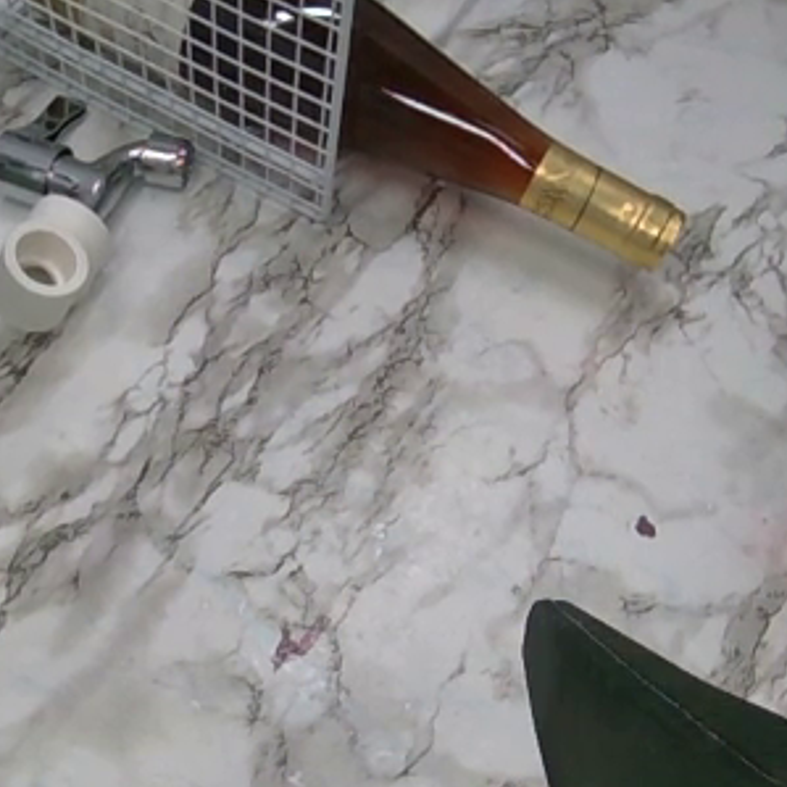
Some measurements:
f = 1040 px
Input: To slide the white cap at (56,251) toward the centre of the photo, which side of it should you push on, left or right?
Output: Left.
Input: Would the white cap at (56,251) survive a crop that discards the right half of the image?
Output: Yes.
